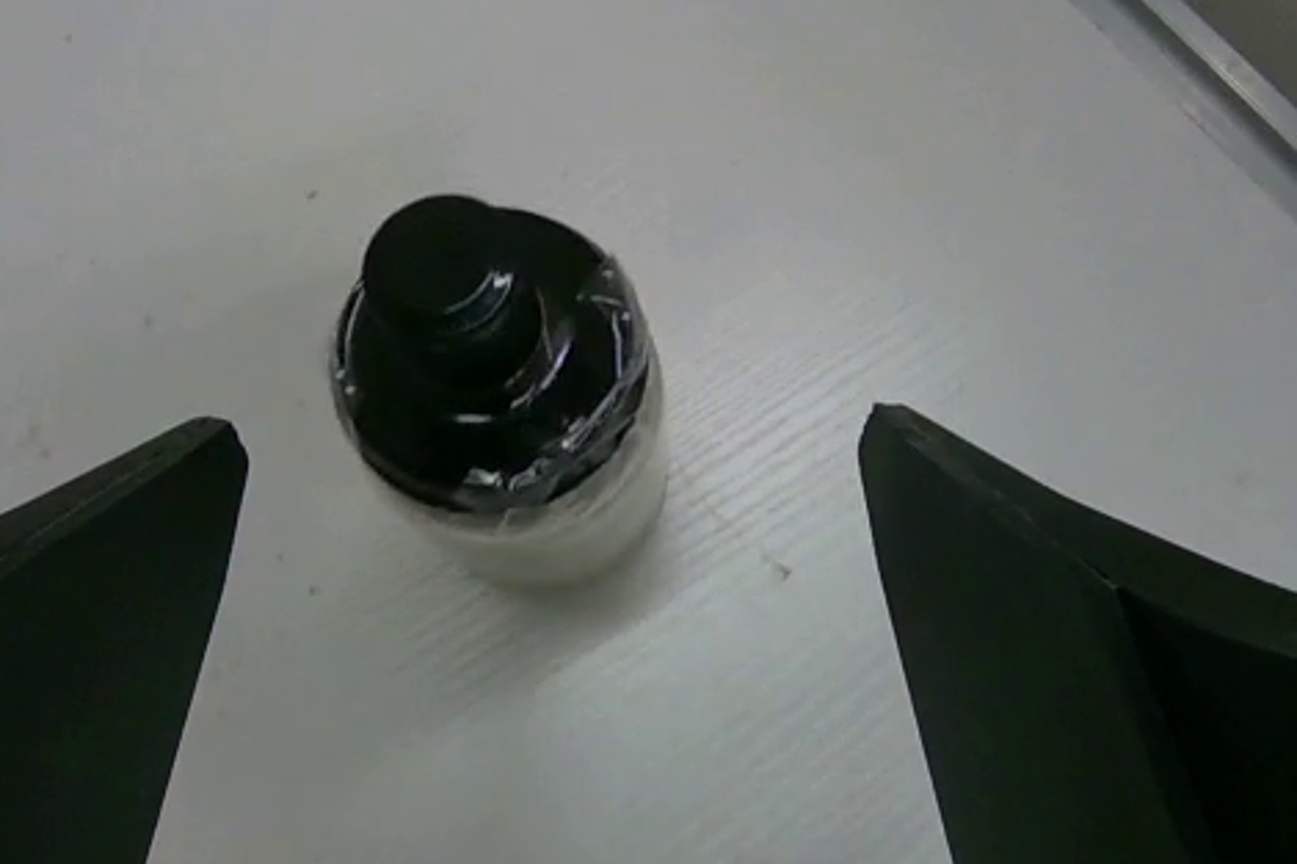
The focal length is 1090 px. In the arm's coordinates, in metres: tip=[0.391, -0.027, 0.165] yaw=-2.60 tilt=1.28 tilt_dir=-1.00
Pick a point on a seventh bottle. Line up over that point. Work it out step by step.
Seventh bottle: pixel (498, 385)
Spot straight below the gripper: (586, 512)
Offset right in the picture ≈ -0.011 m
Offset up in the picture ≈ 0.016 m
Picture right, in the arm's axes = (cos(yaw), sin(yaw)) = (cos(-2.60), sin(-2.60)) = (-0.857, -0.516)
Picture up, in the arm's axes = (-sin(yaw), cos(yaw)) = (0.516, -0.857)
Move = offset right × picture right + offset up × picture up = -0.011 × (-0.857, -0.516) + 0.016 × (0.516, -0.857) = (0.018, -0.008) m
Goal = tip + move = (0.391, -0.027) + (0.018, -0.008) = (0.409, -0.035) m
Length of the move = √(0.018² + (-0.008)²) = 0.01970 m
Lined up before moving (within 0.02 m)? 0.01970 < 0.02, so yes
